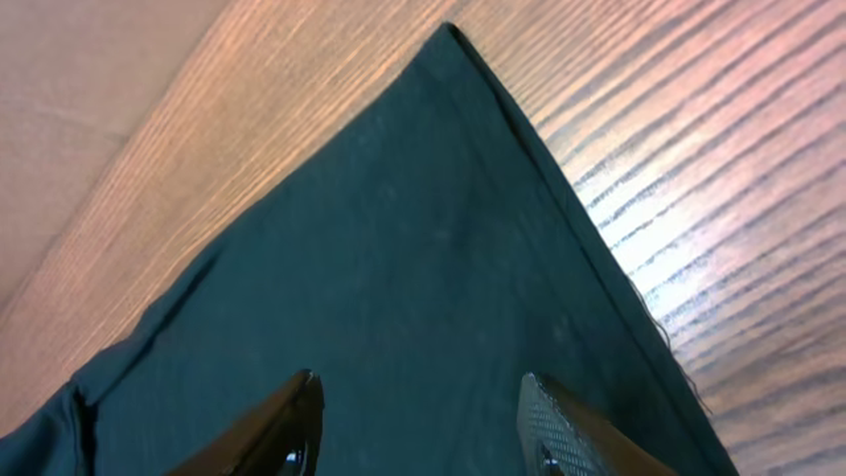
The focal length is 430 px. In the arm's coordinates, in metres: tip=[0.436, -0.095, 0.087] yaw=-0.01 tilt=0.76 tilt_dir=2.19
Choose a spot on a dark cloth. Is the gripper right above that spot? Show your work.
Dark cloth: at (415, 275)
Spot straight below the gripper: (532, 354)
Gap right in the image ≈ -0.056 m
Gap up in the image ≈ 0.033 m
Image right, in the arm's axes = (cos(yaw), sin(yaw)) = (cos(-0.01), sin(-0.01)) = (1.000, -0.010)
Image up, in the arm's axes = (-sin(yaw), cos(yaw)) = (0.010, 1.000)
Move = gap right × image right + gap up × image up = -0.056 × (1.000, -0.010) + 0.033 × (0.010, 1.000) = (-0.056, 0.034) m
Target = tip + move = (0.436, -0.095) + (-0.056, 0.034) = (0.380, -0.061) m
Distance to move = √((-0.056)² + 0.034²) = 0.066 m
Lined up (within 0.02 m)? 0.066 ≥ 0.02, so no
